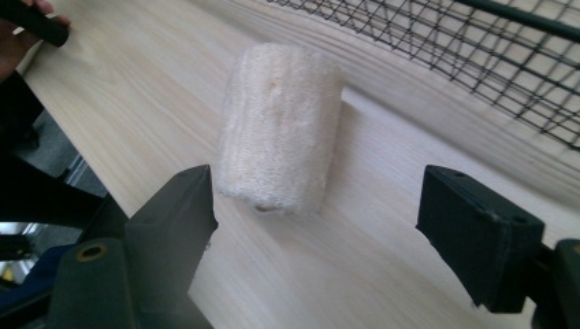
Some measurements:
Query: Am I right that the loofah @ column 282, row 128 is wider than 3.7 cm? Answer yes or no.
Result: yes
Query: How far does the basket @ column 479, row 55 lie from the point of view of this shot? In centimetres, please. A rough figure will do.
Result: 17
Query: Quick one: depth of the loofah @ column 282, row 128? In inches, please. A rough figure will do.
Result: 6
